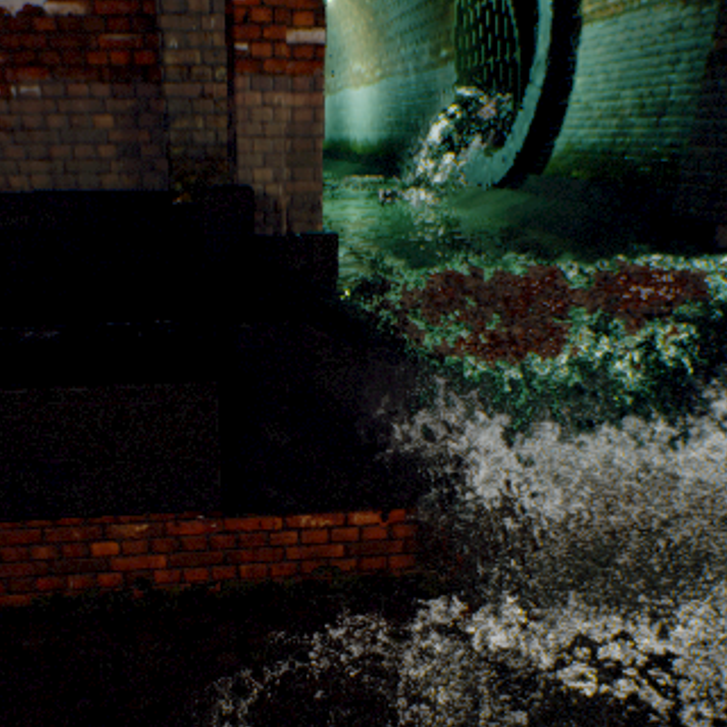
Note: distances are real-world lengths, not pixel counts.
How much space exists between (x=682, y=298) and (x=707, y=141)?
153 centimetres

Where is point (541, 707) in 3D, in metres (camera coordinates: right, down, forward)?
(1.23, 2.39, 4.86)

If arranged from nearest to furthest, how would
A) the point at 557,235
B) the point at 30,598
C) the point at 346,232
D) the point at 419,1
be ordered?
the point at 30,598, the point at 557,235, the point at 346,232, the point at 419,1

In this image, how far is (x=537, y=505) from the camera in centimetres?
437

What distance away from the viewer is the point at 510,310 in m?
6.11

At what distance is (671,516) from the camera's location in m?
4.61

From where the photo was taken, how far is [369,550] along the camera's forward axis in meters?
3.98

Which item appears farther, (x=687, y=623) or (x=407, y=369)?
(x=687, y=623)

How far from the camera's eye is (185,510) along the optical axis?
3591 mm

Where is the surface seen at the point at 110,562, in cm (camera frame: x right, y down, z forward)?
(-136, 107, 364)

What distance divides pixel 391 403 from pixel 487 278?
4.05m

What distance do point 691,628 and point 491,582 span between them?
1.66 meters

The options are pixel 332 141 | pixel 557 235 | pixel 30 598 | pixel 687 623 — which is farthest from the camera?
pixel 332 141

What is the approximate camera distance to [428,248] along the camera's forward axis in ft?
30.7

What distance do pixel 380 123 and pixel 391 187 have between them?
4176 millimetres

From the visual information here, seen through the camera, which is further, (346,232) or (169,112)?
(346,232)

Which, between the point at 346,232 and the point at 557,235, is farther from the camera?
the point at 346,232

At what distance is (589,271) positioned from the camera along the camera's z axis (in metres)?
7.10

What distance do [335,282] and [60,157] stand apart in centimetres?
213

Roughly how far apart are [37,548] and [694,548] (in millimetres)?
3944

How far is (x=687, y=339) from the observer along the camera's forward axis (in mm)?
5479

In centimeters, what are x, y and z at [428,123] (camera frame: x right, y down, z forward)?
(113, -454, 1598)

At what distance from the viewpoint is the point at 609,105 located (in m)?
9.51
